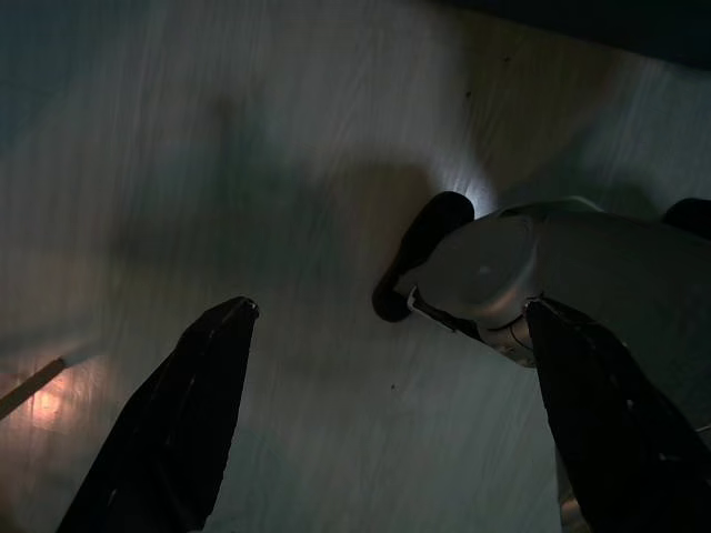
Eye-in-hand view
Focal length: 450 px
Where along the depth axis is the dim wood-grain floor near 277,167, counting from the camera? Estimated at 55.6 centimeters.
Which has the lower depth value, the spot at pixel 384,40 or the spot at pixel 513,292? The spot at pixel 513,292, by the look of it.
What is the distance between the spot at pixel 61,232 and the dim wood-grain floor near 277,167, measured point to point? About 29.7 centimeters.
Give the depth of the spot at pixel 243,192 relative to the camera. 56.3 centimeters, roughly.
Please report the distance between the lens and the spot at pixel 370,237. Somewhere near 56.6 centimeters.
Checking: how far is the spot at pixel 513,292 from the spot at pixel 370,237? Roughly 33.5 centimeters.
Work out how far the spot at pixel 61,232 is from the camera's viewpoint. That's 58.6 centimeters.
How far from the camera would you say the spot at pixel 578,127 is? It's roughly 53.7 centimeters from the lens.
